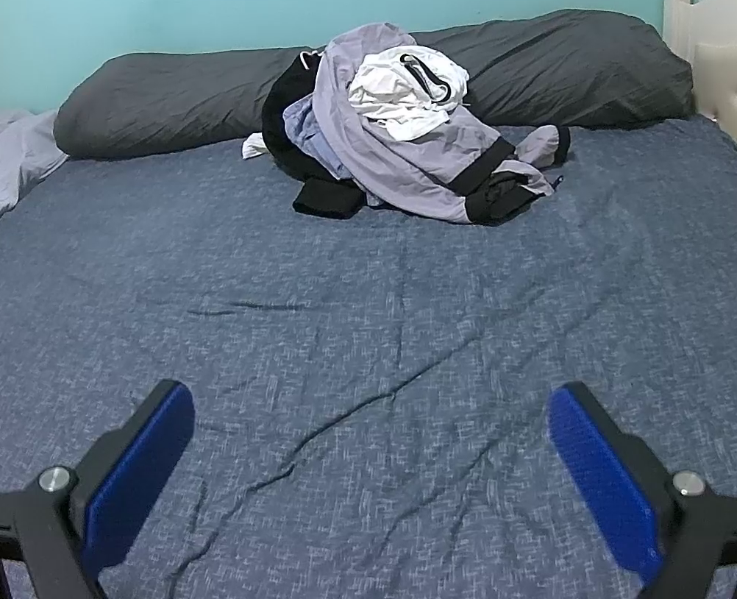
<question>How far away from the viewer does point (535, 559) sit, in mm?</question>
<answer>368 mm from the camera.</answer>
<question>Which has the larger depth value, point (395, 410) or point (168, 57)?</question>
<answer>point (168, 57)</answer>
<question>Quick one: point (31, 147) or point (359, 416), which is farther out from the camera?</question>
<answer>Looks like point (31, 147).</answer>
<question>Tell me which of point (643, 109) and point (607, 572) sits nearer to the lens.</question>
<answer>Point (607, 572) is closer.</answer>
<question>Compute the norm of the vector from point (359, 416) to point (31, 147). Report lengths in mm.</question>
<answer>Estimated: 1385 mm.</answer>
